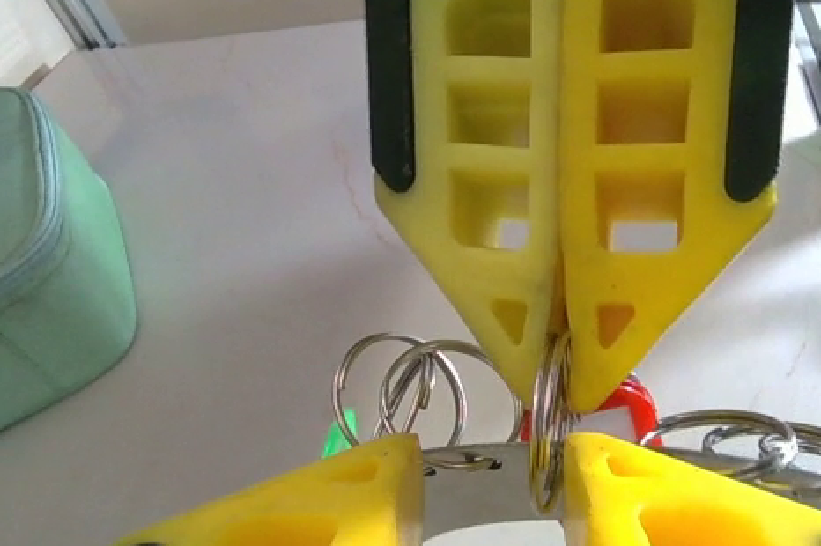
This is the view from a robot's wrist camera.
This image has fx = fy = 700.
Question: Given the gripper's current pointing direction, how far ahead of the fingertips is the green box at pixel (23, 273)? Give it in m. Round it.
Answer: about 0.22 meters

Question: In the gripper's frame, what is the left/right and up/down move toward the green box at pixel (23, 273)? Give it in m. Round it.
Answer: left: 0.23 meters / down: 0.10 meters

